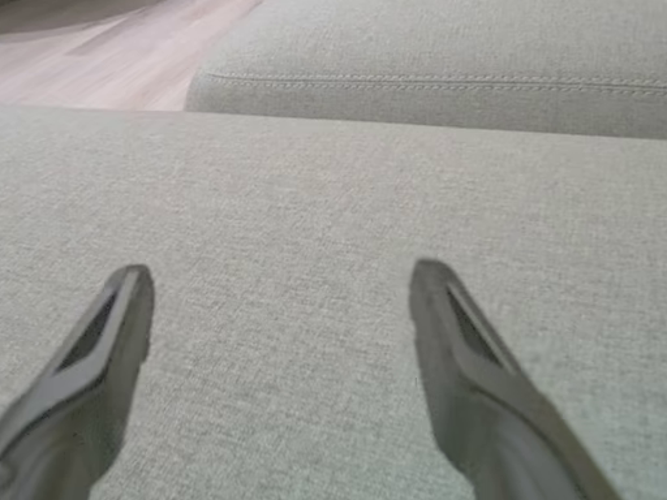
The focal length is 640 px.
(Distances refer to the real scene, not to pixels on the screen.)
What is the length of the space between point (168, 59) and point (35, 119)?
1294mm

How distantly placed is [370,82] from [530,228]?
0.998 feet

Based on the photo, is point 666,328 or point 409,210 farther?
point 409,210

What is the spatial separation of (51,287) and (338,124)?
196mm

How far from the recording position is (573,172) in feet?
0.952

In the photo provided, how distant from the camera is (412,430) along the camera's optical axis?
0.174 m

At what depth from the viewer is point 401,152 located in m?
0.325

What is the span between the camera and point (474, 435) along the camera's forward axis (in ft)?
0.271

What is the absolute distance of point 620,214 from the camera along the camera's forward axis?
25.2cm

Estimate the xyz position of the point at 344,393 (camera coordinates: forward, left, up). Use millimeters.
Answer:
(186, -3, -41)

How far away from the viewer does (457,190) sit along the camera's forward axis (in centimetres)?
27.9

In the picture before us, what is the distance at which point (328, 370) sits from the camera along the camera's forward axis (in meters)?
0.194

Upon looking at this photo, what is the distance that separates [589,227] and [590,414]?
0.305ft

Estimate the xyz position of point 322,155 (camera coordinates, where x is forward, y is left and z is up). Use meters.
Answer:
(0.328, 0.006, 0.048)

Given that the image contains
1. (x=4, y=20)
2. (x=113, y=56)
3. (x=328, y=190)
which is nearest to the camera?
(x=328, y=190)

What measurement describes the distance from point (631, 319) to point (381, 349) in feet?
0.245

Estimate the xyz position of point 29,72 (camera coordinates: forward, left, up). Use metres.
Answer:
(1.676, 0.833, 0.488)

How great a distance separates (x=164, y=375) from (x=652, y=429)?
136 millimetres

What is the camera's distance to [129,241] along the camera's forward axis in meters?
0.265

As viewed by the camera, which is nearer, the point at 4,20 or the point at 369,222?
the point at 369,222

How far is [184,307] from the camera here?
0.736 ft

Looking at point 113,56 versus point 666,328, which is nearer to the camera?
point 666,328

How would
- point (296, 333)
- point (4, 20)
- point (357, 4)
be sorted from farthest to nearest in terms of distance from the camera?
1. point (4, 20)
2. point (357, 4)
3. point (296, 333)
